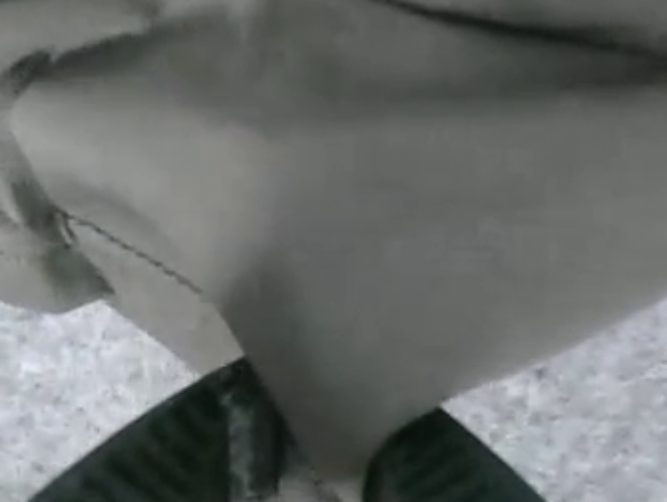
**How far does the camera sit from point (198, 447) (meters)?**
0.111 meters.

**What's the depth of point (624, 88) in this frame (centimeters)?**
12.4 centimeters from the camera.

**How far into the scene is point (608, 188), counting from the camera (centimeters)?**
The camera is 12.7 centimeters from point (608, 188).

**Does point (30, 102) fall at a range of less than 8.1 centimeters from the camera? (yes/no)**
No.

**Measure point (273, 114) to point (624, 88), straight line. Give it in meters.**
0.049 meters

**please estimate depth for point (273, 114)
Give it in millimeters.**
That's 127 millimeters.

